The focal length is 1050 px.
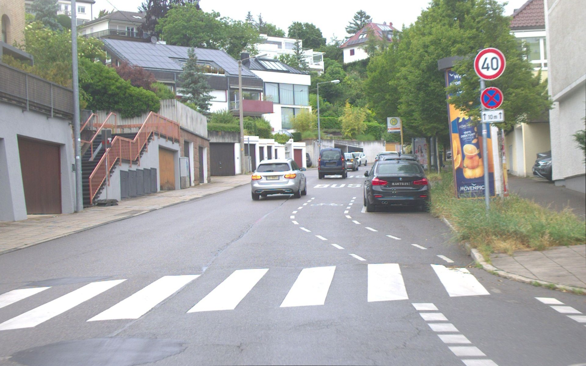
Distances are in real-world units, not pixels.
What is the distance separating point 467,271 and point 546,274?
1462 millimetres

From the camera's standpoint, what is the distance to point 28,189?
2906 cm

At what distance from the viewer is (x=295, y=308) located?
1200 cm

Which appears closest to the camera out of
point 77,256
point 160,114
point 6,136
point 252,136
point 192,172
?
point 77,256

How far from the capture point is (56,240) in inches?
922

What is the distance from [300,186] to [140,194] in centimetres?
789

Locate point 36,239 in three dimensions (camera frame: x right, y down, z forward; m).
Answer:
(-5.74, 1.36, 23.55)

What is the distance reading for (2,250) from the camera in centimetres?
2129

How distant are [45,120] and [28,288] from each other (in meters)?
16.8

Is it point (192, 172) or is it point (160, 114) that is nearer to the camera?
point (160, 114)

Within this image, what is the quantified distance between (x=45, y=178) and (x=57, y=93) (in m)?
2.64

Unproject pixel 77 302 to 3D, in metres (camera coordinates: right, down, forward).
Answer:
(-2.67, 1.53, 13.08)

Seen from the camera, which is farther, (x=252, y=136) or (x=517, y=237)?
(x=252, y=136)

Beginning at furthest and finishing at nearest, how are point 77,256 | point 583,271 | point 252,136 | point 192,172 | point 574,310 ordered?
point 252,136, point 192,172, point 77,256, point 583,271, point 574,310

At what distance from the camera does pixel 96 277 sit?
52.5ft

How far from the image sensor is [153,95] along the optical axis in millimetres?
51850

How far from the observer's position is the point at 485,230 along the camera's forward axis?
703 inches

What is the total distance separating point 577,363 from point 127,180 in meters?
32.1

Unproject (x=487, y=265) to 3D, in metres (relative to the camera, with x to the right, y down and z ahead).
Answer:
(3.10, 1.35, 16.50)

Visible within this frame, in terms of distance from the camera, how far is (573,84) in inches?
1269

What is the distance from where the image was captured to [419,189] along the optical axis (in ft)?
93.9

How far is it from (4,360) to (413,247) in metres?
11.6

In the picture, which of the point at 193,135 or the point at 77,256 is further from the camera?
the point at 193,135
